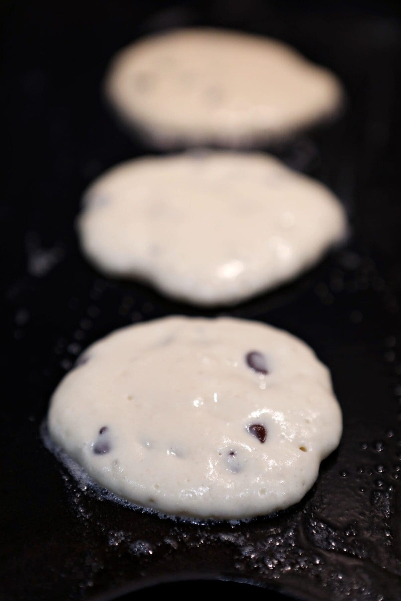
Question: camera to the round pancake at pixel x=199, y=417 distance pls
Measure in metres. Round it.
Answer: 0.36 m, roughly.

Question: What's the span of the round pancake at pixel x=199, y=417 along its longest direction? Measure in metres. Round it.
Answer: I'd put the round pancake at pixel x=199, y=417 at 0.10 m.

